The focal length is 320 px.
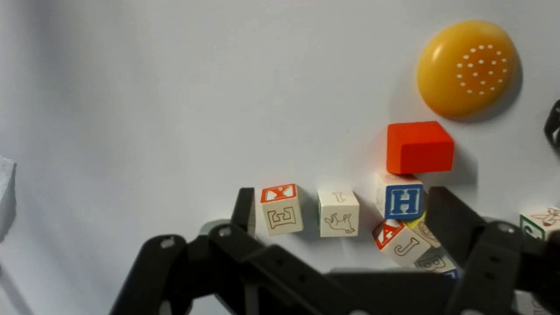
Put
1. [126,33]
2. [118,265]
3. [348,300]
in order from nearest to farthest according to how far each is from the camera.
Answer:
[348,300] → [126,33] → [118,265]

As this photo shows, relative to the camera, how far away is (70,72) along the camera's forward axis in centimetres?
24.8

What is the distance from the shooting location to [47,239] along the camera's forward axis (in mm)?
299

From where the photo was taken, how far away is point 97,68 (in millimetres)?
246

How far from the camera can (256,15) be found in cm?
23.2

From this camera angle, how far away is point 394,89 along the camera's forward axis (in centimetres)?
24.8

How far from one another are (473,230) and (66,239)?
329 mm

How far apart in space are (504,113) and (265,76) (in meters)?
0.19

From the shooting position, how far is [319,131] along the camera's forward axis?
25.9 cm

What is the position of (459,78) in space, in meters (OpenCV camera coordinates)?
(0.125, -0.058, 0.228)

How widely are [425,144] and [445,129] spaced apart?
0.143 ft

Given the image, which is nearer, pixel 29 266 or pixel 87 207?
pixel 87 207

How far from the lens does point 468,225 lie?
0.13 metres

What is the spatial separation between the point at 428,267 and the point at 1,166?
37.6 centimetres

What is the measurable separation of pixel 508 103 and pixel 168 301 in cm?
27.6

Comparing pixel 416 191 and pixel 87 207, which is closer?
pixel 416 191

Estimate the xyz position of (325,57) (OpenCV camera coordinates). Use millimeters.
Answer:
(33, -77, 241)

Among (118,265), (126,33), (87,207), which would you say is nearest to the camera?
(126,33)

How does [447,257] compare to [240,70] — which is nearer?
[240,70]

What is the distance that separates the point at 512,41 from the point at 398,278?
0.743ft

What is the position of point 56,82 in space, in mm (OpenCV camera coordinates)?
(-176, -60, 251)

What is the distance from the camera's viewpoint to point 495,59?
0.735 ft

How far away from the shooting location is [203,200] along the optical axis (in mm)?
282
